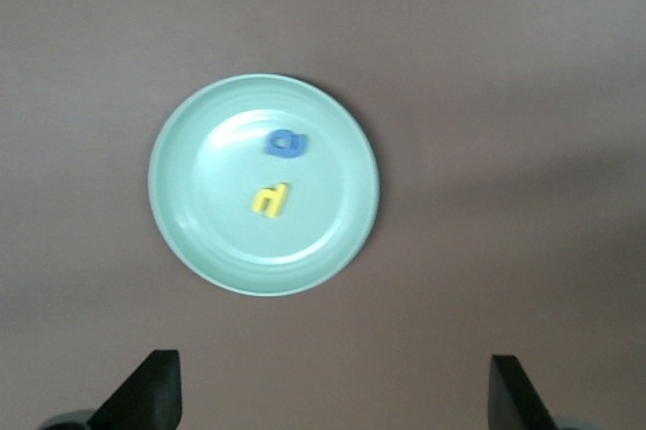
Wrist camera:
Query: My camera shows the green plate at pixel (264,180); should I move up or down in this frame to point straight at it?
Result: That's a move up.
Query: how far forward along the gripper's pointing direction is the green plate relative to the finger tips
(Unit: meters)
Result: It's 0.322 meters.
